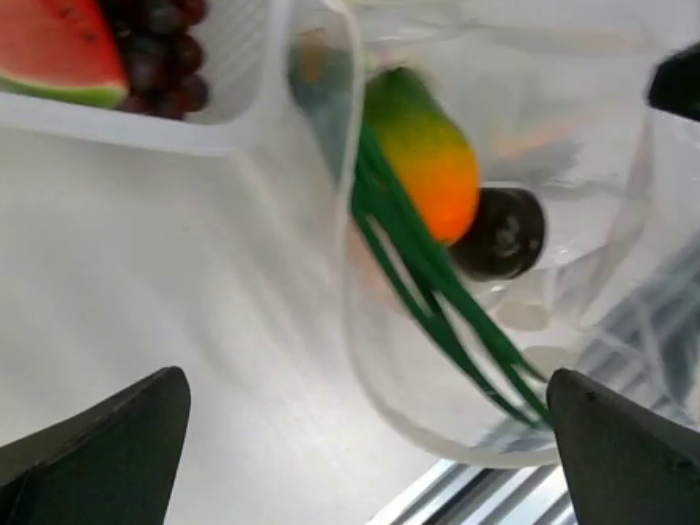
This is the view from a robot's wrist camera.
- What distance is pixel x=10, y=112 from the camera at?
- 25.2cm
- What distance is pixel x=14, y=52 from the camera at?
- 28.8cm
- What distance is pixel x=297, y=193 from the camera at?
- 39.3cm
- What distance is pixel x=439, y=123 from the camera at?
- 35.0cm
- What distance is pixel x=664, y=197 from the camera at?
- 49.1cm
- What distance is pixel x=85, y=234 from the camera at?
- 35.2cm
